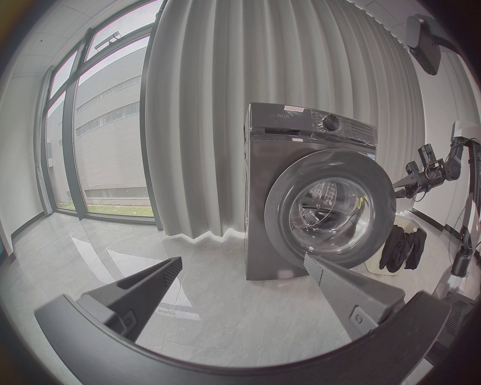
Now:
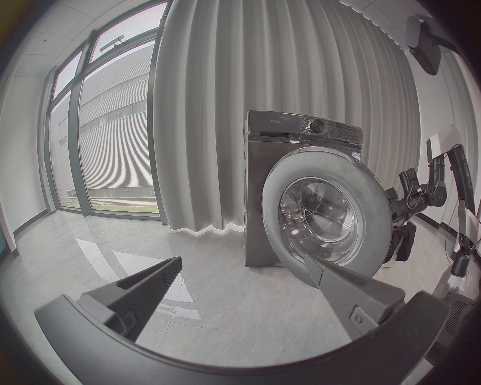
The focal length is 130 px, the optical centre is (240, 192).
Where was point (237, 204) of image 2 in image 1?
[237, 209]
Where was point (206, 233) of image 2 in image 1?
[204, 241]
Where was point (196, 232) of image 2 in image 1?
[193, 239]
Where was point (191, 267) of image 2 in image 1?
[187, 280]
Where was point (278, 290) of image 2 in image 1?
[282, 305]
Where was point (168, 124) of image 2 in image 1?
[161, 122]
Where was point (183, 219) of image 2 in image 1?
[178, 225]
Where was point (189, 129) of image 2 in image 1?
[184, 127]
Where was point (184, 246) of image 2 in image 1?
[180, 255]
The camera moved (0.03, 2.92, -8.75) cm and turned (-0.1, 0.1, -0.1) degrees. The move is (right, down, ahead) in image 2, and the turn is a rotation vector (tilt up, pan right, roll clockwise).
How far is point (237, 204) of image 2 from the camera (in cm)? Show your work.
In image 1: (237, 209)
Lens distortion: small
Corrected for the turn = (237, 209) rotated by (0.1, -0.1, 0.1) degrees = (237, 209)
Shift in y = 209 - 204 = 5 px, too small to triangulate
Depth by eye ≈ 105.8 cm
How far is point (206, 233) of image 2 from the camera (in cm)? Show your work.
In image 1: (204, 241)
Lens distortion: small
Corrected for the turn = (204, 241) rotated by (0.1, -0.1, 0.1) degrees = (204, 241)
Shift in y = 241 - 233 = 8 px, too small to triangulate
Depth by eye ≈ 108.3 cm
